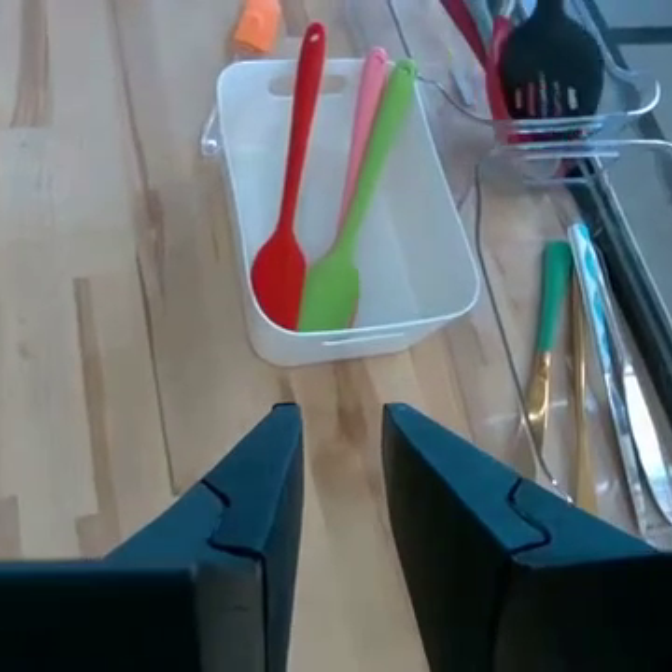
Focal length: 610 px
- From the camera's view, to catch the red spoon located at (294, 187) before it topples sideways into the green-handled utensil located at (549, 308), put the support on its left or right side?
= right
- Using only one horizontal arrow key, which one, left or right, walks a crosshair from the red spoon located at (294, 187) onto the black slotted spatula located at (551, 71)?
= right
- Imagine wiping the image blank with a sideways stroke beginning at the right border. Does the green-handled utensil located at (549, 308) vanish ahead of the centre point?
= yes
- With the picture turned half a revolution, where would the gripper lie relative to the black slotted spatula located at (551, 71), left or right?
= right
